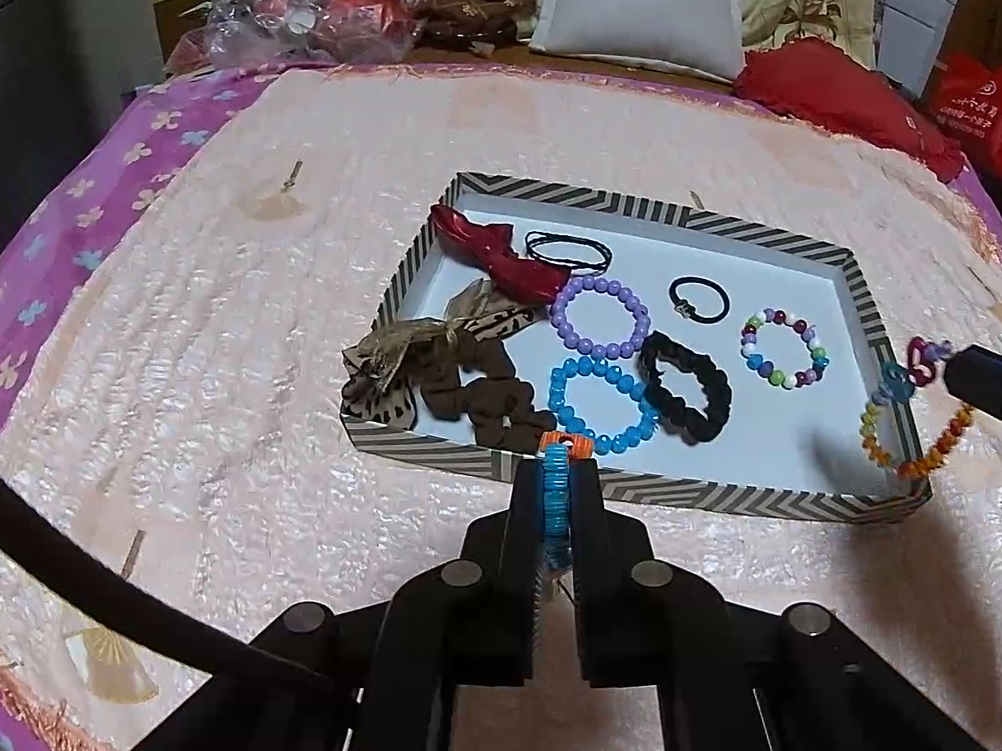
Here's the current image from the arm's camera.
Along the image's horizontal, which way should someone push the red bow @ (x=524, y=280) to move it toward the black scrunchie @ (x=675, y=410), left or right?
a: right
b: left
a: right
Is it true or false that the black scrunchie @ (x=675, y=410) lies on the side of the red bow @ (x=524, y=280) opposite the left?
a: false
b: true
b: true
